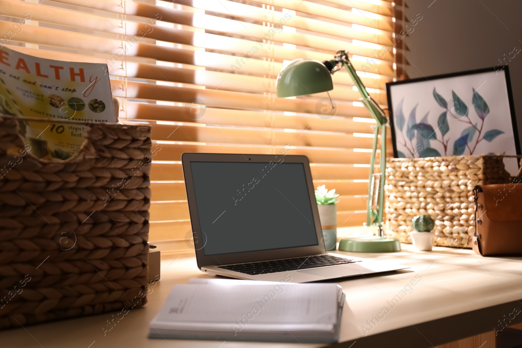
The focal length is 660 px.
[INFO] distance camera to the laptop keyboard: 1.22m
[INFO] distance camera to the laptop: 1.30m
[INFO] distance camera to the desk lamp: 1.41m
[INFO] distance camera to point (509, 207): 1.36m
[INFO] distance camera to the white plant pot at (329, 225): 1.45m
